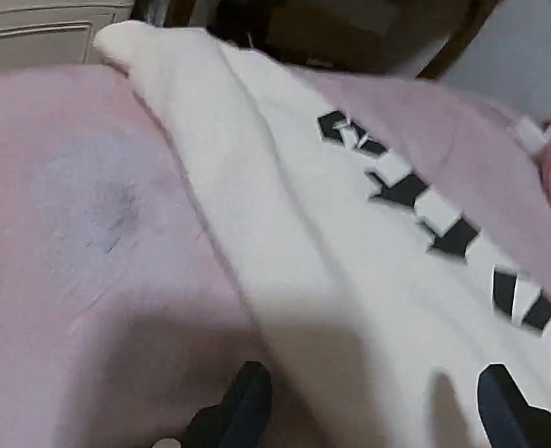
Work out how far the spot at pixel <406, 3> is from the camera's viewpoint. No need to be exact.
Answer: 107 centimeters
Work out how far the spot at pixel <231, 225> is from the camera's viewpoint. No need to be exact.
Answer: 13 centimeters
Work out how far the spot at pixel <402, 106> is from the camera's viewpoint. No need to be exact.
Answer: 31 centimeters
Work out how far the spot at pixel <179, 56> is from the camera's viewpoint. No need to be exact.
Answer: 17 centimeters
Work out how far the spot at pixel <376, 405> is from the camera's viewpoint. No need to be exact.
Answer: 11 centimeters
